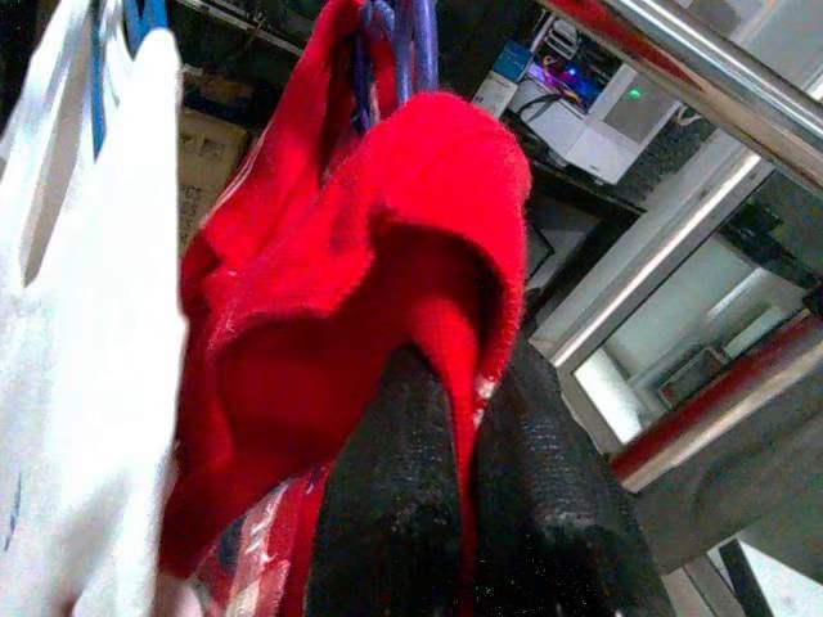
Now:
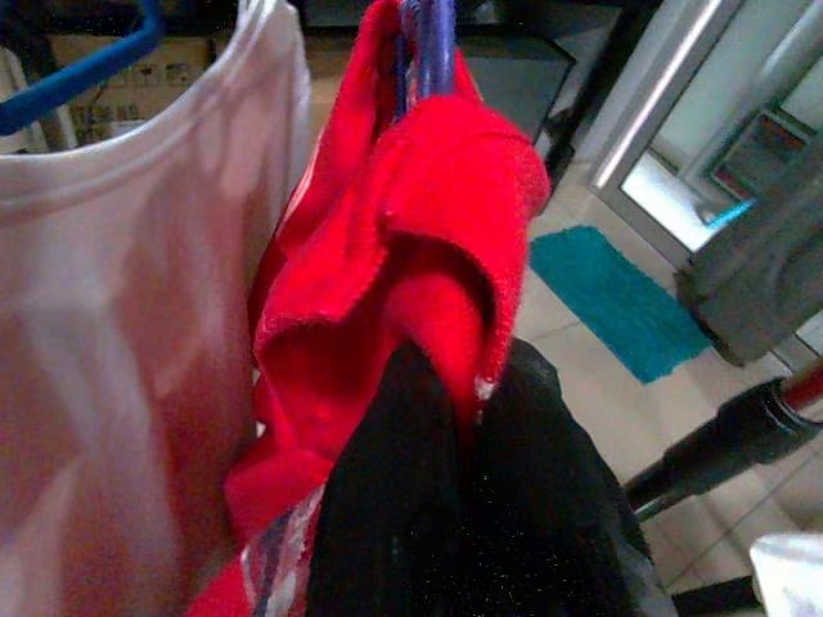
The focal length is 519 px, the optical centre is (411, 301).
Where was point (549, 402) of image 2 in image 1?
on the gripper
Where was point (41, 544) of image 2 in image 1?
out of view
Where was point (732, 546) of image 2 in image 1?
out of view
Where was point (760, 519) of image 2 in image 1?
out of view
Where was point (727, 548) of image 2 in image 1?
out of view
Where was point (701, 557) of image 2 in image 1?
out of view
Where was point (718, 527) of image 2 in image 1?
out of view
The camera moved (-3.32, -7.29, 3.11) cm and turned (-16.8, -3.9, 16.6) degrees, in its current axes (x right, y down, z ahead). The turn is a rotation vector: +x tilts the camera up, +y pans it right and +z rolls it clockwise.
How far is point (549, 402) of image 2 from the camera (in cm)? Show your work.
Same point in image 1: it moves with the camera, so can't triangulate
Depth ≈ 6.6 cm
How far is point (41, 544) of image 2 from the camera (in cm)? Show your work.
Same point in image 1: out of view, so can't triangulate
Depth ≈ 18.4 cm
